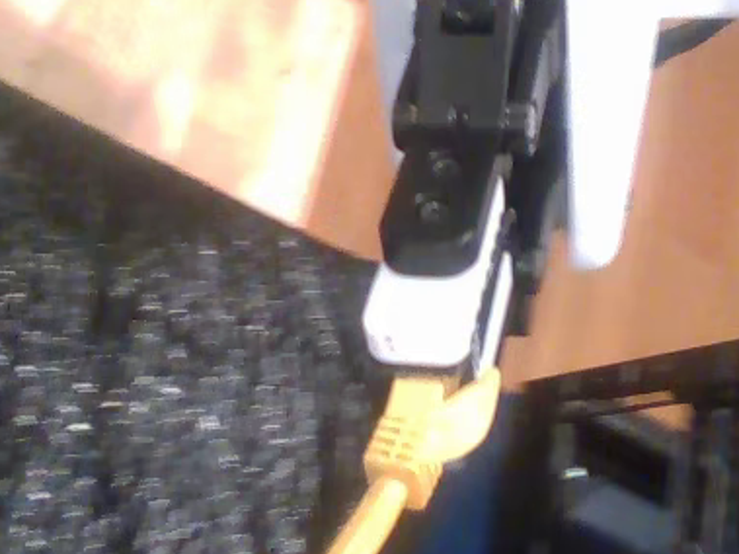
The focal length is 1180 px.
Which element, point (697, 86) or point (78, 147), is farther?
point (697, 86)

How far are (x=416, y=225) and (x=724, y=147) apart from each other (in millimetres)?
1802

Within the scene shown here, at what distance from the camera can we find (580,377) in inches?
27.03

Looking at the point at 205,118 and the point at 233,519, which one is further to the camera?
the point at 205,118

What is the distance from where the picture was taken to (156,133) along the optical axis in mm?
640

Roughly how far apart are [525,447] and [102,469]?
25.6cm

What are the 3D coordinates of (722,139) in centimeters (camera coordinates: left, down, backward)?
(-56.5, -22.0, -192.1)

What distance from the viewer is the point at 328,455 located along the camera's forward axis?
55.8 cm

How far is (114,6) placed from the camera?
63.6 centimetres

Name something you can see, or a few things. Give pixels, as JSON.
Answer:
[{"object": "plug", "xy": [426, 422]}]

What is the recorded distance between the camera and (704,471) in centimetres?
58.4

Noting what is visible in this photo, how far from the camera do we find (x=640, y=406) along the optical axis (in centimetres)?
64.8

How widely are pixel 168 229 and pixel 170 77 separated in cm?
15.2

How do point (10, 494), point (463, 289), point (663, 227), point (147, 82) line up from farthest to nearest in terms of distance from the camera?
point (663, 227) > point (147, 82) > point (10, 494) > point (463, 289)

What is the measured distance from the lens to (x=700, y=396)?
0.61 m

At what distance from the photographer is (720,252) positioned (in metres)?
1.88

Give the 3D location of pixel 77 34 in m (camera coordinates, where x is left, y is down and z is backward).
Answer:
(0.153, -0.127, -0.621)

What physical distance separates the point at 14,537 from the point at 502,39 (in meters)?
0.33
